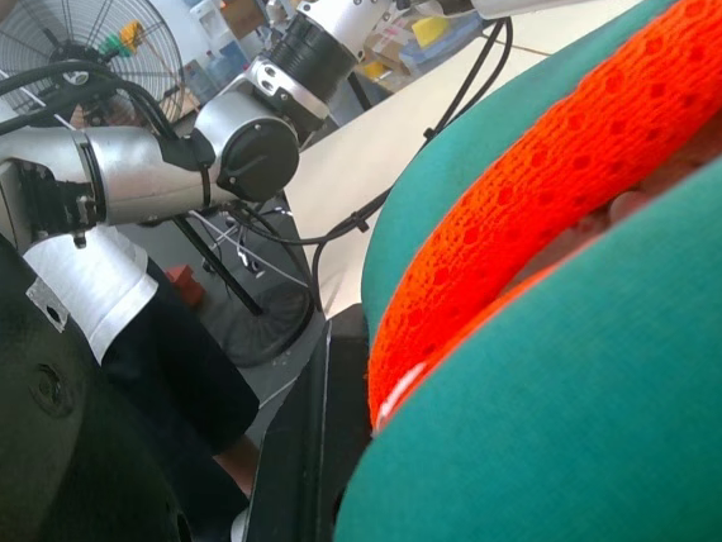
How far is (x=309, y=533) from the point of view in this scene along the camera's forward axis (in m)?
0.06

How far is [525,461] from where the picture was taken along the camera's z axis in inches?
2.01

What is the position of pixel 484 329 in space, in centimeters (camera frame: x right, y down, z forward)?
(1.4, 0.7, 5.7)

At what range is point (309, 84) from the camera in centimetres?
35.8

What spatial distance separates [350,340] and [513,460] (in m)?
0.03

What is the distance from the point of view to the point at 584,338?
0.05m

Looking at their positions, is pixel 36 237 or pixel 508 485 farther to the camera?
pixel 36 237

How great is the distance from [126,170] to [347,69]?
0.558ft

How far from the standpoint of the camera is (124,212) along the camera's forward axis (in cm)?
33.0

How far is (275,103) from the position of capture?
1.176 ft

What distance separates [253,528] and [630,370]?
50mm

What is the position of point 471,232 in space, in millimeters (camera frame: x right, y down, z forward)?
(14, -5, 63)

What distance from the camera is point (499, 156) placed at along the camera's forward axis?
65 millimetres

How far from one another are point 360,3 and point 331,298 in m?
0.24

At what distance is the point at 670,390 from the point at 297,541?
1.76 inches

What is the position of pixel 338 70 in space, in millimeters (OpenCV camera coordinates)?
(-16, -144, 361)

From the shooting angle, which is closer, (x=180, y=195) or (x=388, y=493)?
(x=388, y=493)

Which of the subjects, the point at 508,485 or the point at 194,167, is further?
the point at 194,167

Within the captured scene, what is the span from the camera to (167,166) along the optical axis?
334 mm

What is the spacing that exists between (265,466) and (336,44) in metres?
0.34

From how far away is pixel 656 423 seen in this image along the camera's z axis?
0.159ft
